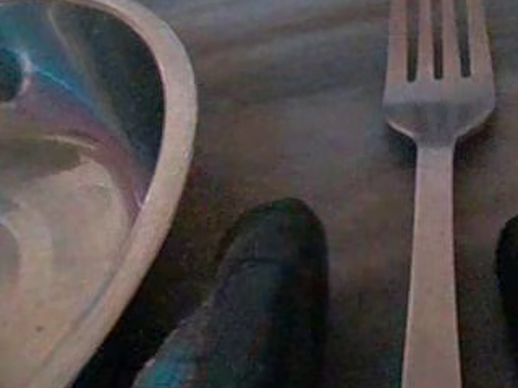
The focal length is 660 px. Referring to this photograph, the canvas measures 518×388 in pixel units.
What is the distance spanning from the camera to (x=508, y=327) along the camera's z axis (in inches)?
3.64

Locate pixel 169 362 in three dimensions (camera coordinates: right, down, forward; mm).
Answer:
(-9, 17, 68)

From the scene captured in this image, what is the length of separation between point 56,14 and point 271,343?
104 millimetres

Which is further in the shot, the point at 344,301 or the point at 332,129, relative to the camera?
the point at 332,129

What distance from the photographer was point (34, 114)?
157 millimetres

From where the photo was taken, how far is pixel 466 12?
5.67 inches

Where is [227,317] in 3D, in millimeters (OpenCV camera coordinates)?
(-3, 14, 74)

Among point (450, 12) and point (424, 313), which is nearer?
point (424, 313)

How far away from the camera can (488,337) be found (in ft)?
0.302

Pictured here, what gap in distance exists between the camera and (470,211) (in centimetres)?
10.7

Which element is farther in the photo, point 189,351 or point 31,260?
point 31,260

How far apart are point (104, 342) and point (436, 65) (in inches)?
3.66

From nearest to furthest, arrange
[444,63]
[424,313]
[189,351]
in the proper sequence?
[189,351] < [424,313] < [444,63]

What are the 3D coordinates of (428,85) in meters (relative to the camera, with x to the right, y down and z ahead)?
(0.034, -0.022, 0.129)

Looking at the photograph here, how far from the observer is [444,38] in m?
0.139

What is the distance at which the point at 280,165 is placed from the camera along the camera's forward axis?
0.129 m

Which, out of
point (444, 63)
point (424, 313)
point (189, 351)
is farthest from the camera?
point (444, 63)

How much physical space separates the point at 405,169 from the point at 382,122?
0.58 inches

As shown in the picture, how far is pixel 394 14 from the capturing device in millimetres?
151

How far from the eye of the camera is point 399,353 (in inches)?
3.58

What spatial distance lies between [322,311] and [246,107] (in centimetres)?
6.4

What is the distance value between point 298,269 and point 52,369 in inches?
1.25

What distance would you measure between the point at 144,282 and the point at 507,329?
60 mm
